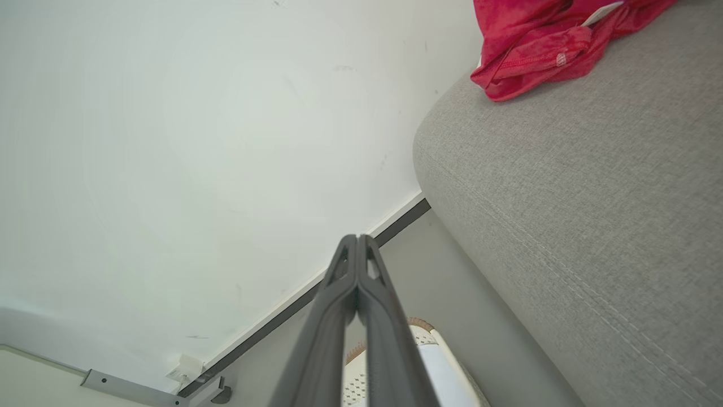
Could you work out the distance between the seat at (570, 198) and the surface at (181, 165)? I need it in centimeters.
72.1 cm
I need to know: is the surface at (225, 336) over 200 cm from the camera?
nope
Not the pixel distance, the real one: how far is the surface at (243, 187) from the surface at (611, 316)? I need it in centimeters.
70.1 cm
